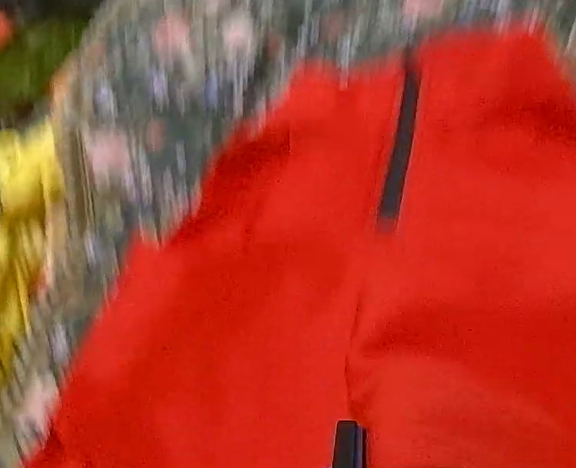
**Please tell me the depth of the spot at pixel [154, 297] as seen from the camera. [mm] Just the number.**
365

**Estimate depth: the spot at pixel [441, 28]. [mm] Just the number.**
327

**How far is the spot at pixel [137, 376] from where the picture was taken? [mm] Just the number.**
286

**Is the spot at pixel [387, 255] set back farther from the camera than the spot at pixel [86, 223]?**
no

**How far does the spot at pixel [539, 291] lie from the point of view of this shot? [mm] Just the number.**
168

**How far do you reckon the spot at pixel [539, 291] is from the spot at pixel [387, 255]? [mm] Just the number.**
68

